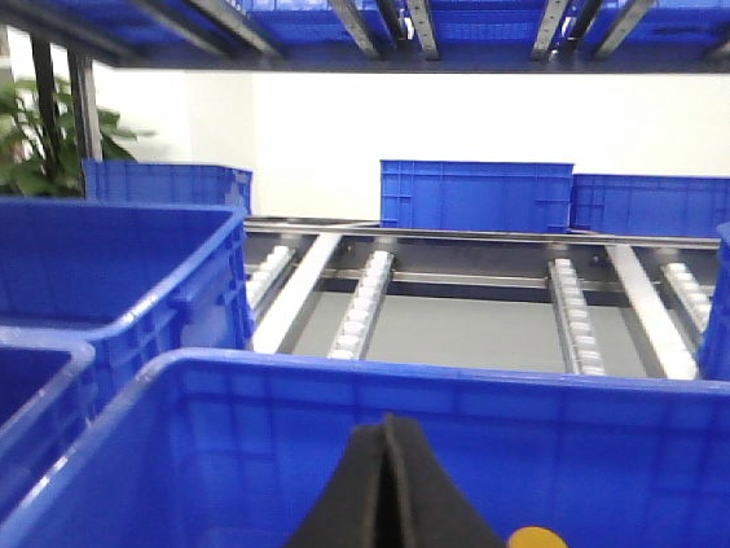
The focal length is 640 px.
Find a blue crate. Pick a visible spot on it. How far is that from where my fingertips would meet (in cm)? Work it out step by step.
Where the fingertips would meet: pixel (389, 471), depth ≈ 11.7 cm
Blue crate: pixel (426, 194), depth ≈ 148.9 cm
Forward = object depth - fingertip depth = 148.9 - 11.7 = 137.2 cm
Right of the fingertips ≈ 12.3 cm
Down from the fingertips ≈ -26.8 cm
Distance = sqrt(forward^2 + right^2 + down^2) = sqrt(137.2^2 + 12.3^2 + (-26.8)^2) = 140.3 cm
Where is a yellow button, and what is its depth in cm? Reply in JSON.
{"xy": [539, 547], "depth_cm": 40.1}
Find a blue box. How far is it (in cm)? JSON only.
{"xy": [139, 281], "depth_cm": 82.3}
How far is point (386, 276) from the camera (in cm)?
105.7
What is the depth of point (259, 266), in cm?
113.0
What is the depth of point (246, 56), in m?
2.09
